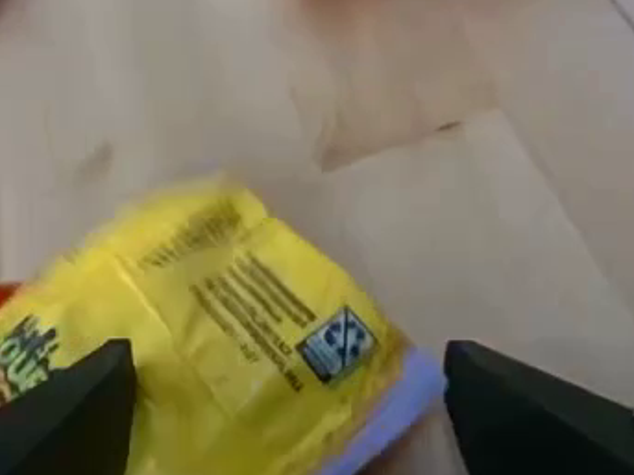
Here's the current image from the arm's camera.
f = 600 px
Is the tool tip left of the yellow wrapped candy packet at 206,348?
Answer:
No.
